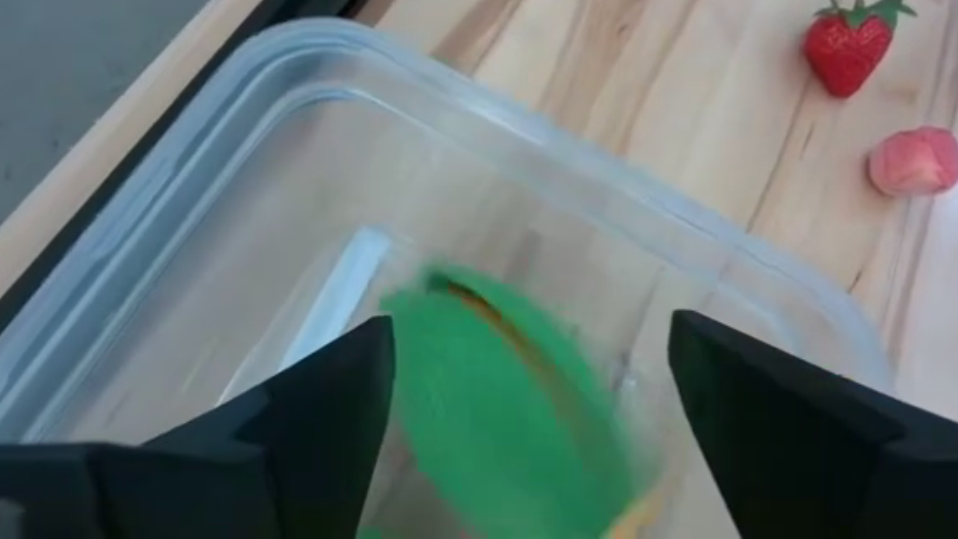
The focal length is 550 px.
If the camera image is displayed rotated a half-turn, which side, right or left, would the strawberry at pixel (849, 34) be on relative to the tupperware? left
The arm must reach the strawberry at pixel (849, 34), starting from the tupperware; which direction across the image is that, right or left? right
